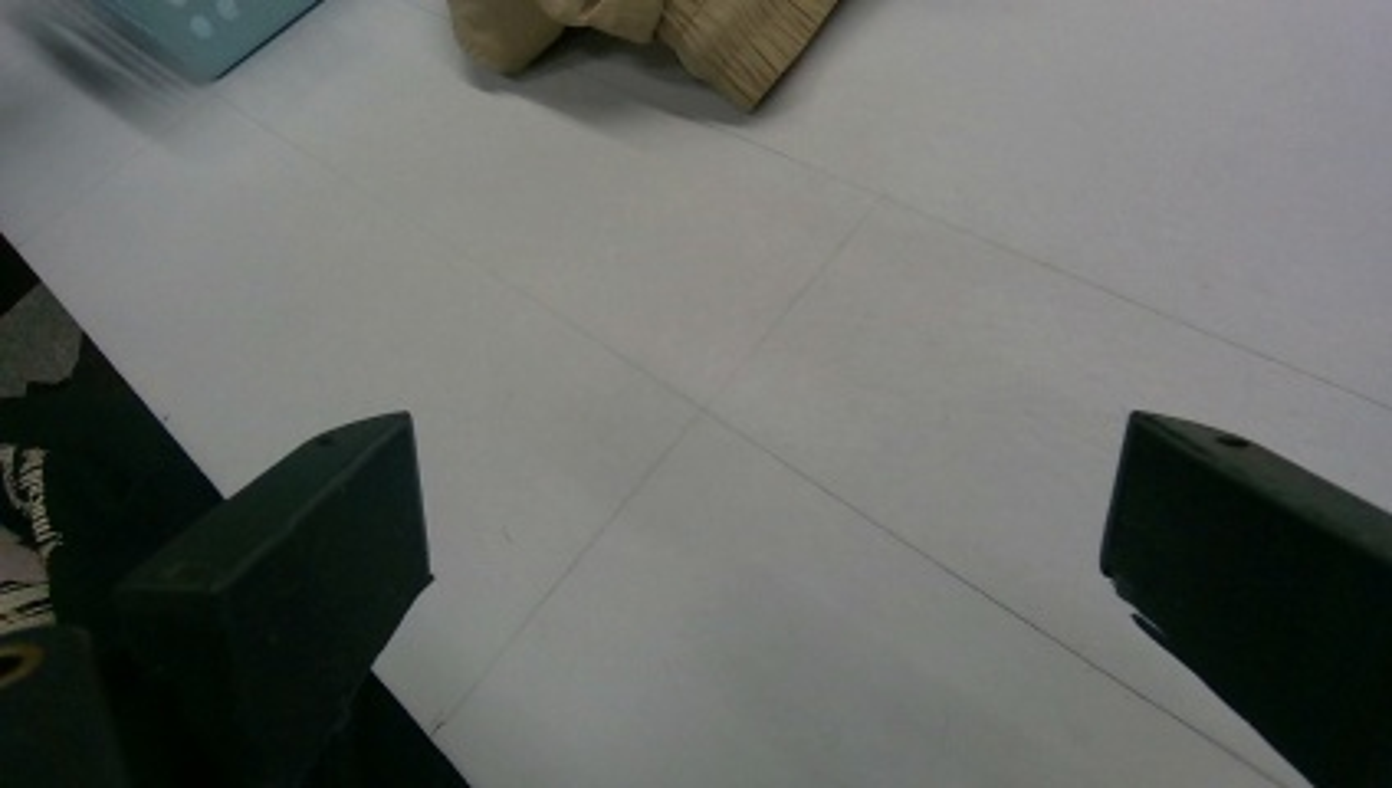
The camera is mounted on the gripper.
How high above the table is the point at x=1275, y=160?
0.000 metres
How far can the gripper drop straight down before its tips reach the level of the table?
0.077 metres
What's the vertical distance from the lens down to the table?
0.179 metres
